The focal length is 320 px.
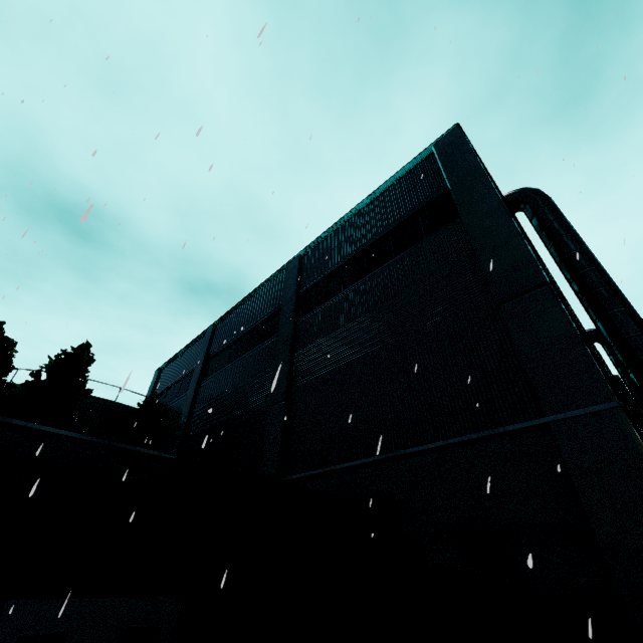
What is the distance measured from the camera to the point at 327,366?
10.4m

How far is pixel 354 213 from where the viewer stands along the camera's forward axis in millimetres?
13625

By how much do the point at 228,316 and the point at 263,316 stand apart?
14.9ft

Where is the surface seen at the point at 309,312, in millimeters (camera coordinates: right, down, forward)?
(-455, -336, 12648)

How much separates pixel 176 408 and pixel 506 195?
19912mm

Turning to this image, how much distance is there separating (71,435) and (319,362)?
6.63 metres

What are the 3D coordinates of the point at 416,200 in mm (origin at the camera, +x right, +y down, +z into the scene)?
(3235, -4125, 10953)

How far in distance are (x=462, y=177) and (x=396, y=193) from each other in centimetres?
298

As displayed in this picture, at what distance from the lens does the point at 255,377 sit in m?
13.5

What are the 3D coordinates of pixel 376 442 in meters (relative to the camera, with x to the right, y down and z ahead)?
(1.31, 2.91, 7.72)

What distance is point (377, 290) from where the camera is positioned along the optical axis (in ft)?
33.7

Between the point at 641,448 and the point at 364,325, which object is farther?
the point at 364,325

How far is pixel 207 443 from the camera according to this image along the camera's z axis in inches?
547

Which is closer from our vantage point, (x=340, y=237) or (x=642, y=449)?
(x=642, y=449)

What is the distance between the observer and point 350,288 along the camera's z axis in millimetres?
11422

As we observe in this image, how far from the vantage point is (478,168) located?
915 cm

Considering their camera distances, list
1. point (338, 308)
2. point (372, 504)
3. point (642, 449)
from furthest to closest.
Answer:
point (338, 308), point (372, 504), point (642, 449)

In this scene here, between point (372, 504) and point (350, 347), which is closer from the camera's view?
point (372, 504)

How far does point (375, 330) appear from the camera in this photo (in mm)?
9523

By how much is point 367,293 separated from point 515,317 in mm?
4868

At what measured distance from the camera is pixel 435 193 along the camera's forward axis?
10.4m

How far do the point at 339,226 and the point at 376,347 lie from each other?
7042mm

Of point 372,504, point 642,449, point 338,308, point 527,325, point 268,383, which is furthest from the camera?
point 268,383
